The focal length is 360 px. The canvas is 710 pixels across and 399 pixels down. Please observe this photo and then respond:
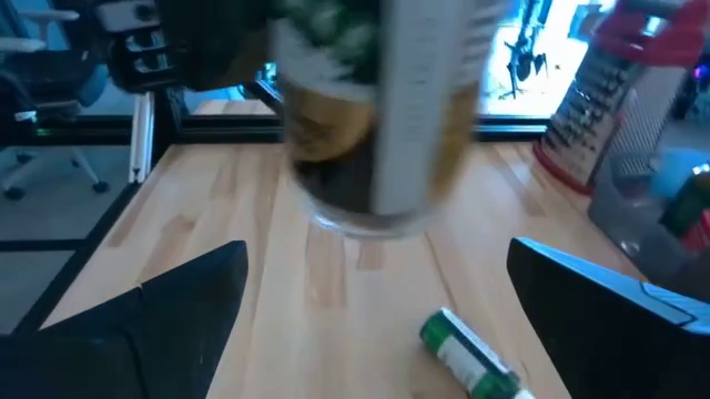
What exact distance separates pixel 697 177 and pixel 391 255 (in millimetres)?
344

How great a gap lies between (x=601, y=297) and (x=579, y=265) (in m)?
0.013

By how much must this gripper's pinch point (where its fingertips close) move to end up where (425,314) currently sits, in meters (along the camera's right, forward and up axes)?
(0.058, 0.228, -0.091)

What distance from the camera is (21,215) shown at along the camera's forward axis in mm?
1720

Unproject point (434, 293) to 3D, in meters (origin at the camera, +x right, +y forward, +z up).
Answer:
(0.081, 0.358, -0.095)

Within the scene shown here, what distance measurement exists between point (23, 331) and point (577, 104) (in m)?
0.676

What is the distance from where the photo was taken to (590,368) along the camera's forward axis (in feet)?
0.254

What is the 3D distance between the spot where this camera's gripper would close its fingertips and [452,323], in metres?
0.211

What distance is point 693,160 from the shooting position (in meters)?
0.429

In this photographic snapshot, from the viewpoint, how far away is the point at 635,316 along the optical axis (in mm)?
67

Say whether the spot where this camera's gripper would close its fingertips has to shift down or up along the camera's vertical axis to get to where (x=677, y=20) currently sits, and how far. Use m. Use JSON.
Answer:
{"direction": "up", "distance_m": 0.211}

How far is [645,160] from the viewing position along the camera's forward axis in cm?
46.2

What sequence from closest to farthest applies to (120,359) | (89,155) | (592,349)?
(120,359) → (592,349) → (89,155)

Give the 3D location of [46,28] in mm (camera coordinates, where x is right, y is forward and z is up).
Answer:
(-1495, 1742, 826)

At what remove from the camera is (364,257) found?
1.295 ft

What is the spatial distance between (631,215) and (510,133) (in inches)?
10.54

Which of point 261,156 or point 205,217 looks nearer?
point 205,217

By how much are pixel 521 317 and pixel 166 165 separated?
50.4cm

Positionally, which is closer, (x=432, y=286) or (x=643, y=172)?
(x=432, y=286)

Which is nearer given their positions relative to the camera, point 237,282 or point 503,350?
point 237,282

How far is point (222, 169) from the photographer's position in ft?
1.746

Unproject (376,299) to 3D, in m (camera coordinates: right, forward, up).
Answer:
(0.023, 0.350, -0.099)

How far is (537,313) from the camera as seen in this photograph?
95mm

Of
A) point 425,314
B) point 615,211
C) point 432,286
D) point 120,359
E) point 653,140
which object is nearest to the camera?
point 120,359

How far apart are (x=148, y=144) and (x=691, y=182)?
26.79 inches

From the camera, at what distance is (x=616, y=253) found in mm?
409

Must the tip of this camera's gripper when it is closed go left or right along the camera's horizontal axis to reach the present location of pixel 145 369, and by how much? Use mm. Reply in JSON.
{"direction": "left", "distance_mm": 46}
